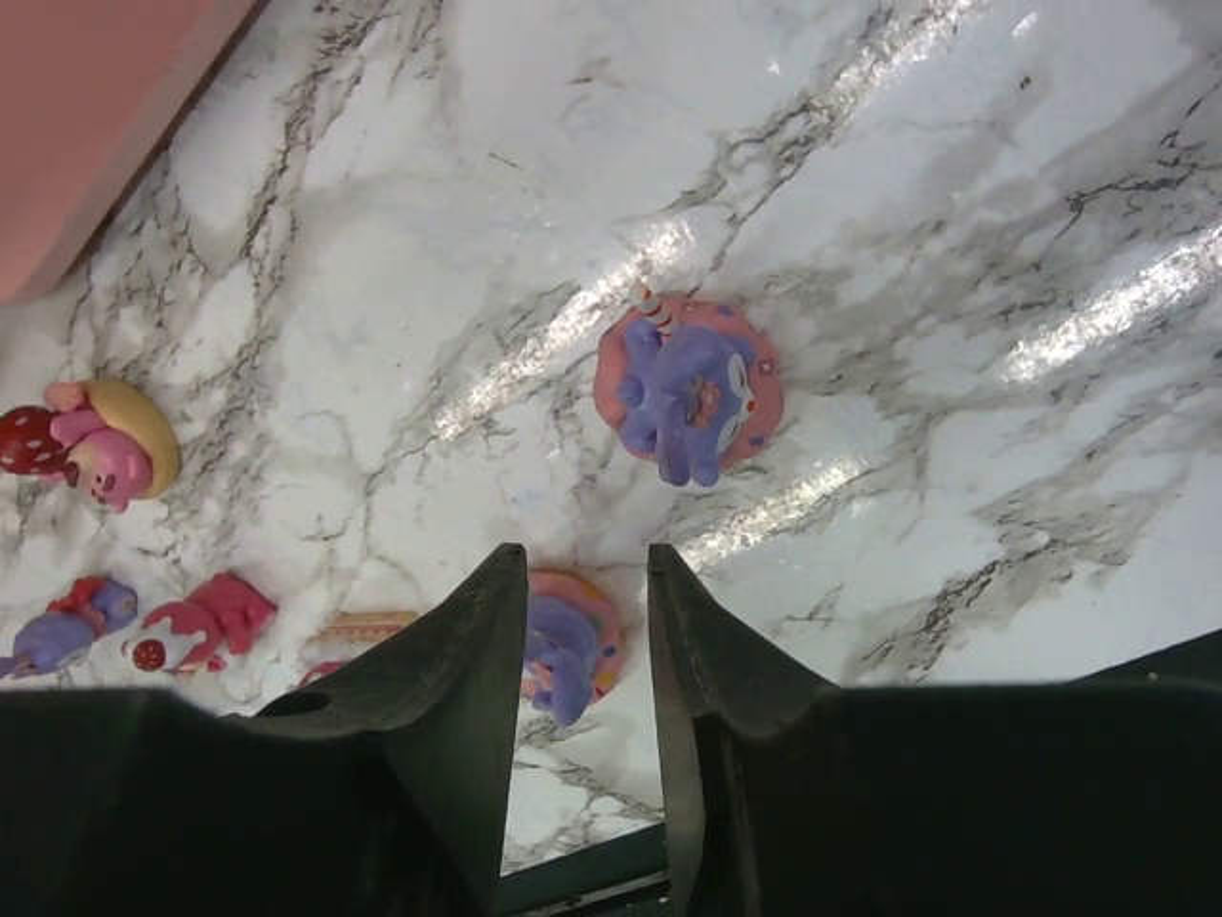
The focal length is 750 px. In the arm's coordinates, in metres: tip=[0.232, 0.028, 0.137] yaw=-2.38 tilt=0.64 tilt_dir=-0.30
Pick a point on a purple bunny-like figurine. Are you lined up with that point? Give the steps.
Purple bunny-like figurine: at (100, 606)
Spot straight below the gripper: (675, 462)
Error right in the picture ≈ -0.323 m
Error up in the picture ≈ -0.126 m
Picture right, in the arm's axes = (cos(yaw), sin(yaw)) = (cos(-2.38), sin(-2.38)) = (-0.724, -0.690)
Picture up, in the arm's axes = (-sin(yaw), cos(yaw)) = (0.690, -0.724)
Move = error right × picture right + error up × picture up = -0.323 × (-0.724, -0.690) + (-0.126) × (0.690, -0.724) = (0.147, 0.314) m
New position = tip + move = (0.232, 0.028) + (0.147, 0.314) = (0.379, 0.342) m
Distance to move = √(0.147² + 0.314²) = 0.347 m
Lined up (within 0.02 m)? 0.347 ≥ 0.02, so no
